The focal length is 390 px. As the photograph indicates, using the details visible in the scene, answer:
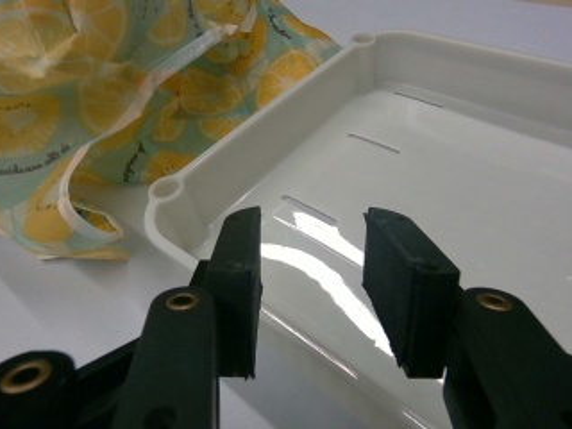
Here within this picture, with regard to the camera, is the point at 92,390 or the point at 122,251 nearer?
the point at 92,390

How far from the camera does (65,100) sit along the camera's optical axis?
0.202 m

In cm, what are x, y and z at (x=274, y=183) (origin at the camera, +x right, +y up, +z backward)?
(-0.7, 1.8, -22.1)

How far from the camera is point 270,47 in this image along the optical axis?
0.862 feet

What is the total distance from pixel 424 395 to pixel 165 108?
200 millimetres

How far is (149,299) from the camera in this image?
182mm

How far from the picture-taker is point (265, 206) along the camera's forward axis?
21.1 cm

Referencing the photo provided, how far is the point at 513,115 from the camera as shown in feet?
0.763

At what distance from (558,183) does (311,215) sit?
12.7 cm

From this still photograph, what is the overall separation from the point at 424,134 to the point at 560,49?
0.481 ft

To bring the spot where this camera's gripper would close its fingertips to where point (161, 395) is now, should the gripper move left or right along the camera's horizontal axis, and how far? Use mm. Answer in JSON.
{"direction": "left", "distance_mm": 23}

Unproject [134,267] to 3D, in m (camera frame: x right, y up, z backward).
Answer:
(-0.077, -0.027, -0.195)

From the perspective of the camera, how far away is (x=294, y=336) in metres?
0.122

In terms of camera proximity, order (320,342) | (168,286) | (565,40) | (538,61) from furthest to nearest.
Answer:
(565,40)
(538,61)
(168,286)
(320,342)

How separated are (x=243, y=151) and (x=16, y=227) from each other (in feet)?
0.389

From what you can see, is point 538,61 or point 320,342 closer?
point 320,342

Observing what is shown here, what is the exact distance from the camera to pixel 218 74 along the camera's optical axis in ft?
0.811

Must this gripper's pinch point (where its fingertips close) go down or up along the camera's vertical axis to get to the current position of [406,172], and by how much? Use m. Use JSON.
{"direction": "up", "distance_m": 0.030}

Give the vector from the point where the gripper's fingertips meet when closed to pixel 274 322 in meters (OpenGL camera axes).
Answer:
(-0.011, -0.029, -0.014)

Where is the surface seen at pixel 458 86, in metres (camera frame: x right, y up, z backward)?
(0.108, 0.080, -0.244)

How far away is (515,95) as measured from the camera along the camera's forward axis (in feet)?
0.744

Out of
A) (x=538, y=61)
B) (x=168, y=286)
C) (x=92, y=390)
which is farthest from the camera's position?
(x=538, y=61)

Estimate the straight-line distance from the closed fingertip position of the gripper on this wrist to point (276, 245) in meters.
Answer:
0.082

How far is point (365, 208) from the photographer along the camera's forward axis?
0.667 ft

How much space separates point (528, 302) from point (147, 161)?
0.207 m

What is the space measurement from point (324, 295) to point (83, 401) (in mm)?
122

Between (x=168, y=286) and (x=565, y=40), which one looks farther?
(x=565, y=40)
